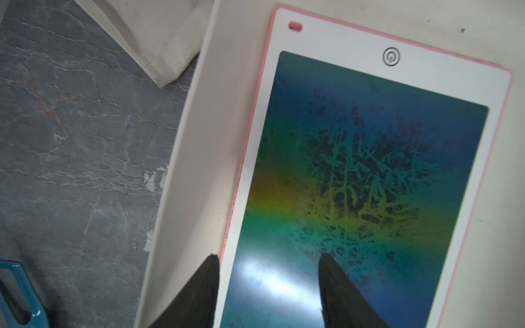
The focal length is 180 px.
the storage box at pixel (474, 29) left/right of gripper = right
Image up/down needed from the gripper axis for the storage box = up
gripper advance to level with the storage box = 4.0 inches
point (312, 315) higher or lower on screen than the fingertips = lower
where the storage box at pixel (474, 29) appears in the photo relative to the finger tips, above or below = above
